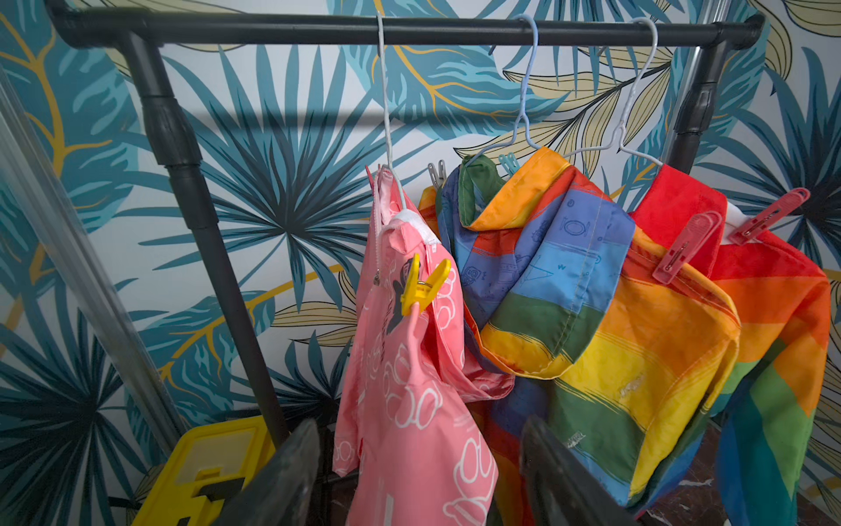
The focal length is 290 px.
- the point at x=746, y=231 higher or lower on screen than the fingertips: higher
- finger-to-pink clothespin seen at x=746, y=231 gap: 36.3 centimeters
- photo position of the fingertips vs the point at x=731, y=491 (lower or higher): higher
